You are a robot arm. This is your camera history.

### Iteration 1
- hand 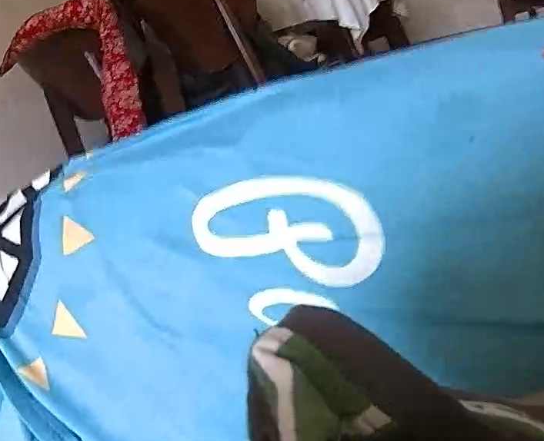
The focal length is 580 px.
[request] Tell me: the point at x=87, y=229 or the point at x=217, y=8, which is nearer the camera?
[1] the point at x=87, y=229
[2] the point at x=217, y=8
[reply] 1
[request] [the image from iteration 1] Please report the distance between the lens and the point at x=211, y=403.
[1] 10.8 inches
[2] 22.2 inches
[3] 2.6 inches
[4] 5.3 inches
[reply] 1

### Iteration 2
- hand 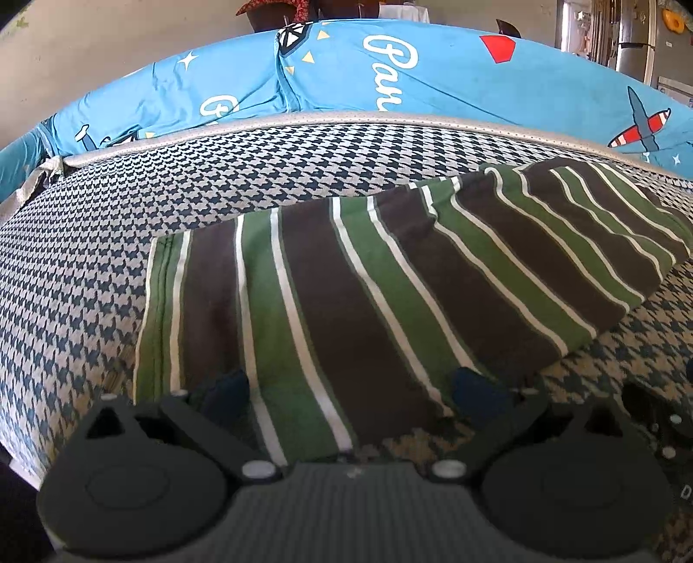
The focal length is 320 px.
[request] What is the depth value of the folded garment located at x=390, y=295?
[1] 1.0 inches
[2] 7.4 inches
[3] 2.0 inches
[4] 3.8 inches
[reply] 2
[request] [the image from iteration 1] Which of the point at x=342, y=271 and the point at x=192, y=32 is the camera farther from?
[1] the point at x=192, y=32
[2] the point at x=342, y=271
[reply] 1
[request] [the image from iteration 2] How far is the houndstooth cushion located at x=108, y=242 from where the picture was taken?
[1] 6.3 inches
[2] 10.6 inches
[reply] 2
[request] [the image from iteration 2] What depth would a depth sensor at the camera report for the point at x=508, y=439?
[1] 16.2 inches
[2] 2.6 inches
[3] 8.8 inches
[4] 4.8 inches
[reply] 2
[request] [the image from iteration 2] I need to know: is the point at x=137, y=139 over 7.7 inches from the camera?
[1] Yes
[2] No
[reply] 1
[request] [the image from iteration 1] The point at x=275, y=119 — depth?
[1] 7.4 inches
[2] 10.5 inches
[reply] 2
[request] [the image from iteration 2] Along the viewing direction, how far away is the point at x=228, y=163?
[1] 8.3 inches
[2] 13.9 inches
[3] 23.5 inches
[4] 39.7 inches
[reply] 2
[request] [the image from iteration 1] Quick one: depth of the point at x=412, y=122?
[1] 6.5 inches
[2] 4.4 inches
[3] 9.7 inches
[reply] 3
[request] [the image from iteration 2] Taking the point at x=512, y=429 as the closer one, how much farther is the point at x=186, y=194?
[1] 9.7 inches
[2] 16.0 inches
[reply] 1
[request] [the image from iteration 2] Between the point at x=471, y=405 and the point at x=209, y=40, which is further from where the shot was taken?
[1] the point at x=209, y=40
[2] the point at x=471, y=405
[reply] 1
